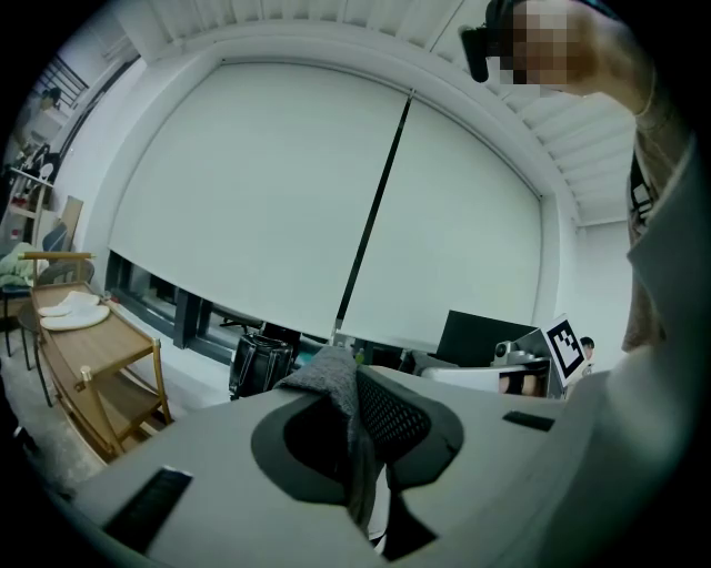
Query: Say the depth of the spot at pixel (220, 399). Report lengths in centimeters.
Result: 50.7 centimeters
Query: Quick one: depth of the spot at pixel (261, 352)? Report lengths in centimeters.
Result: 60.9 centimeters
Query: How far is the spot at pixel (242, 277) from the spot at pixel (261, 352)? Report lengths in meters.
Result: 0.339 meters
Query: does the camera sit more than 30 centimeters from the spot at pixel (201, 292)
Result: yes
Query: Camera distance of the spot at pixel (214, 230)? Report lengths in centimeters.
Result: 63.6 centimeters
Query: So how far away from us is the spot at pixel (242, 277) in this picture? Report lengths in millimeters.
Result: 674 millimeters
